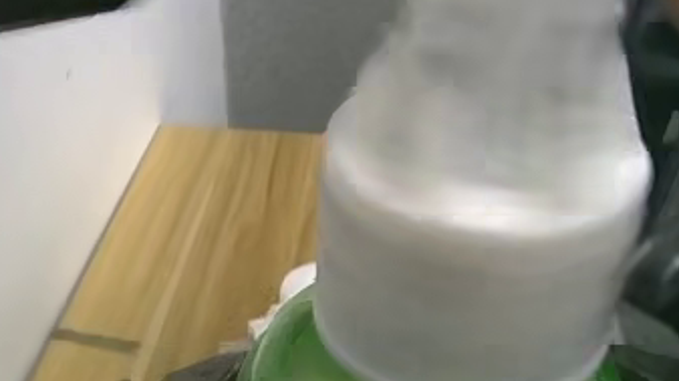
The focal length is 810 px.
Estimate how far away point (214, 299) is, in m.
0.442
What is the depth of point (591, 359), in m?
0.064
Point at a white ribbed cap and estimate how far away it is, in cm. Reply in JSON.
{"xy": [488, 172], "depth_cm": 5.6}
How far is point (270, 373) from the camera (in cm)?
7.3
